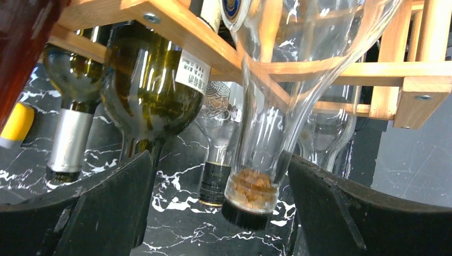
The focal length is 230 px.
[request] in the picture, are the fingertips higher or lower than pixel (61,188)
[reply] higher
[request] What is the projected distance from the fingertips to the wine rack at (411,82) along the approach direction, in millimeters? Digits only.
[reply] 17
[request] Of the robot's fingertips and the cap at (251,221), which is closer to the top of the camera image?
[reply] the robot's fingertips
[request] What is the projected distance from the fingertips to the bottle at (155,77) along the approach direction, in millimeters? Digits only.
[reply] 33
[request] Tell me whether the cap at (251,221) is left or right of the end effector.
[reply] right
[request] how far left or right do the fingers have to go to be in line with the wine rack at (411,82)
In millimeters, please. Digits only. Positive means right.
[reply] 106
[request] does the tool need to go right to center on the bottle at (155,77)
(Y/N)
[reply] N
